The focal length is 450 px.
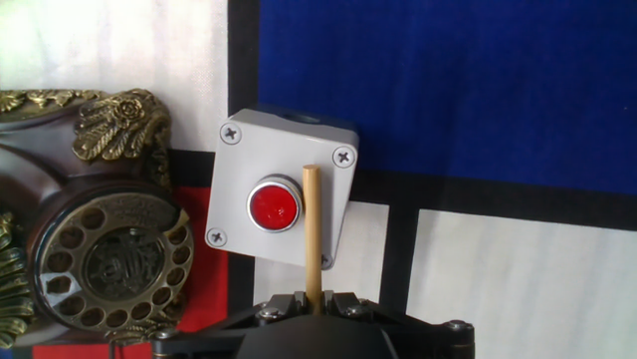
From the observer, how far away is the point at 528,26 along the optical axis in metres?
0.282

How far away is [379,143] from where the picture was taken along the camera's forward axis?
31.1cm

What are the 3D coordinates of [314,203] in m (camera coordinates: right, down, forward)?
(-0.004, 0.014, 0.221)

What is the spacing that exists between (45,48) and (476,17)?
0.290m

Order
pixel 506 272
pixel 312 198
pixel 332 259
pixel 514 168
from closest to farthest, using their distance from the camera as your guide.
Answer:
1. pixel 312 198
2. pixel 332 259
3. pixel 514 168
4. pixel 506 272

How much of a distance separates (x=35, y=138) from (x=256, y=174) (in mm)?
142

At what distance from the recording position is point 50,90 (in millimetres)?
300

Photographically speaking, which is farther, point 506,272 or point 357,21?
point 506,272

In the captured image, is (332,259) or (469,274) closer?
(332,259)

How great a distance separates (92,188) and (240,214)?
3.30 inches

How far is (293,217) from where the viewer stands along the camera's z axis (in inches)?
9.03

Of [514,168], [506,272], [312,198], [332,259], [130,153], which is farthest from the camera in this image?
[506,272]

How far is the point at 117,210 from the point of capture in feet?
0.814

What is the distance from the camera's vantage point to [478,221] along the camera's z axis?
321 mm

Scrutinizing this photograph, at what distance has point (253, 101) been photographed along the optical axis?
0.310 m

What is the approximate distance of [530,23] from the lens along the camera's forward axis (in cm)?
28.2

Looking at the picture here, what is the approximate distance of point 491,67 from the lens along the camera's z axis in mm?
291

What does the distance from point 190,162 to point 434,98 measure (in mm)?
177

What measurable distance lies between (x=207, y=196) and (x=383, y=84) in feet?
0.495

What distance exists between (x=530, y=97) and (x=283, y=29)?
0.167 meters

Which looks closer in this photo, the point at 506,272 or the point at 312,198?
the point at 312,198

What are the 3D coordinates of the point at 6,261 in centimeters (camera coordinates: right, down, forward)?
(-16.4, 4.5, 23.5)

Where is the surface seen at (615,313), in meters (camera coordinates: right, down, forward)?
(0.216, 0.101, 0.331)
